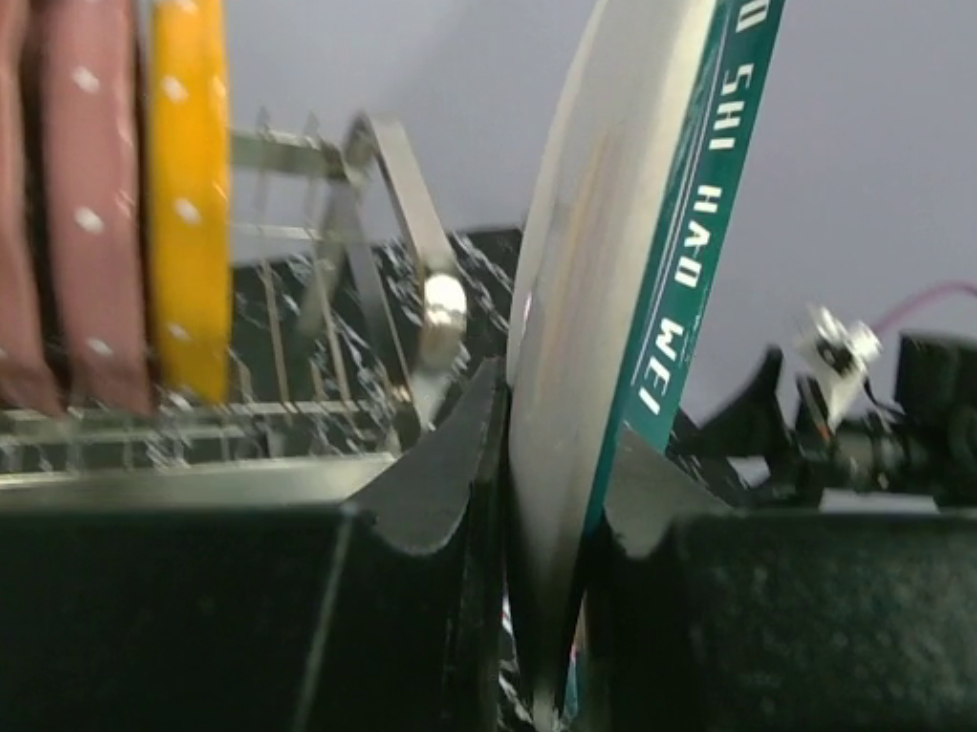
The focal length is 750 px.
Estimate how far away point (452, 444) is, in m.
0.097
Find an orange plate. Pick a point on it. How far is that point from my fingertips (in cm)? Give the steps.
Where the fingertips would meet: pixel (543, 381), depth ~ 14.9 cm
Orange plate: pixel (192, 182), depth ~ 26.0 cm
Forward = object depth - fingertip depth = 26.0 - 14.9 = 11.1 cm
Right of the fingertips ~ -12.5 cm
Down from the fingertips ~ -5.5 cm
Straight-line distance = sqrt(forward**2 + right**2 + down**2) = sqrt(11.1**2 + (-12.5)**2 + (-5.5)**2) = 17.6 cm
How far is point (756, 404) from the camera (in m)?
0.588
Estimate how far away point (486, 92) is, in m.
0.941
